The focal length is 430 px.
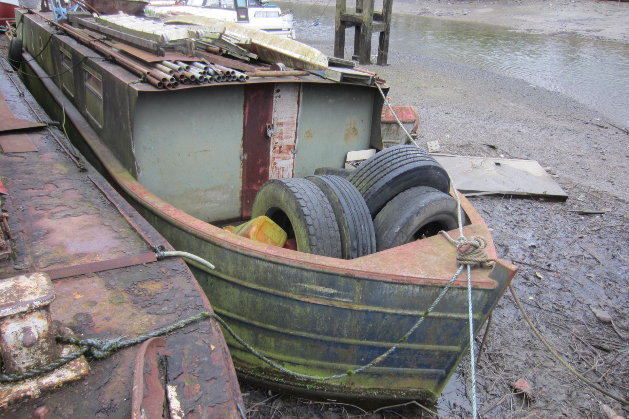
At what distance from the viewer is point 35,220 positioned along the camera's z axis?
8.29 feet

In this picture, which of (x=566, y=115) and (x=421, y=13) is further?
(x=421, y=13)

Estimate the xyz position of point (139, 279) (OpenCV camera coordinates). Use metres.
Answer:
(-0.87, 0.35, 2.15)

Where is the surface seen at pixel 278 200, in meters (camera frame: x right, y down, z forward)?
(-0.27, -0.07, 3.32)

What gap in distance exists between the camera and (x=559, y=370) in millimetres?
3686

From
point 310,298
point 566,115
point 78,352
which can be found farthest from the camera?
point 566,115

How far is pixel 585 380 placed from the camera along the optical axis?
327 cm

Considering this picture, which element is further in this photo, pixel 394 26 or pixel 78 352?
pixel 394 26

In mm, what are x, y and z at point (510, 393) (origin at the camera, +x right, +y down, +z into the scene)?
(1563, 1463, 3441)

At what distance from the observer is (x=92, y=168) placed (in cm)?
330

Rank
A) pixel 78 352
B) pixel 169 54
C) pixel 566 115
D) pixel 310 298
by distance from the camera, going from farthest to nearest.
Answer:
1. pixel 566 115
2. pixel 169 54
3. pixel 310 298
4. pixel 78 352

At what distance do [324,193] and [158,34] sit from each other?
2.06 metres

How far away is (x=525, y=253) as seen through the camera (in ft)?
16.9

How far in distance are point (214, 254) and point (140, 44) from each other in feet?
7.19

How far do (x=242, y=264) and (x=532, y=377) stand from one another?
103 inches

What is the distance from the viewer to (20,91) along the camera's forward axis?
526cm

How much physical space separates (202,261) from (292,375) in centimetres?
126

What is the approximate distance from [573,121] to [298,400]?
9.94 metres

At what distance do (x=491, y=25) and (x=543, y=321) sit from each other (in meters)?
22.7

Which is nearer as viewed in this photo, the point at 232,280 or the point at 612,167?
the point at 232,280

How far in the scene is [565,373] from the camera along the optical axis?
365 cm

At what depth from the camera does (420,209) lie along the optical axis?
320cm

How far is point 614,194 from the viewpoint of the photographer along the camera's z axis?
677 centimetres
